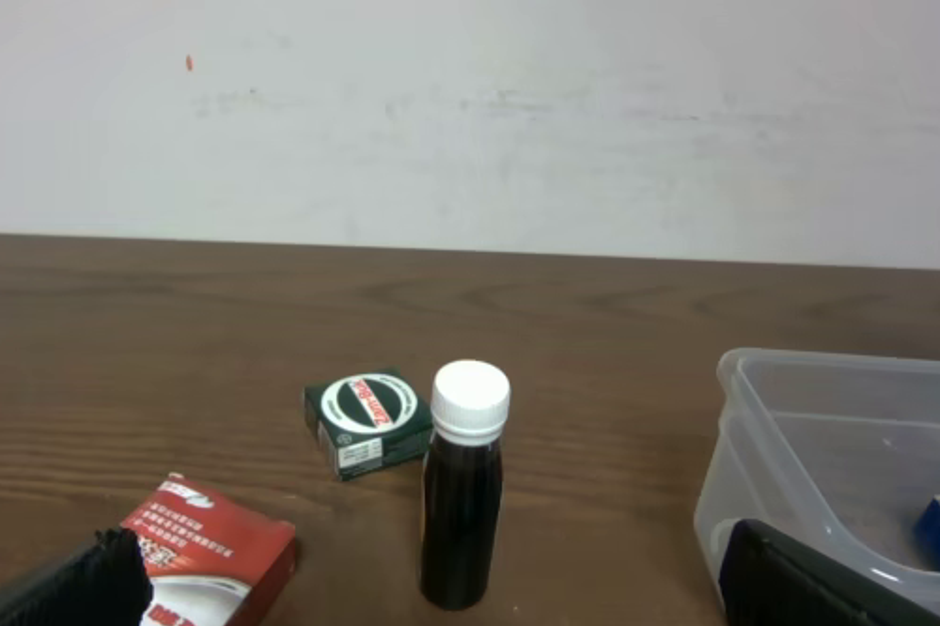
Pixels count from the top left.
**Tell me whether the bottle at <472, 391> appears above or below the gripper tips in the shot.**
above

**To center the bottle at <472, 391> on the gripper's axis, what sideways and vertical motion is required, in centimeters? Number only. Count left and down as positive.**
(-2.0, 4.6)

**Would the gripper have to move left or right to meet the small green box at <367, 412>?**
left

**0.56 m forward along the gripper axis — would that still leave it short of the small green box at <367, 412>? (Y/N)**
N

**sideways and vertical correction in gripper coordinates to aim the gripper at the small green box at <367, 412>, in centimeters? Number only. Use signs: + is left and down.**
(3.0, 12.0)

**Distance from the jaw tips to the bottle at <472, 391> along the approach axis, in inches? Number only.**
5.0

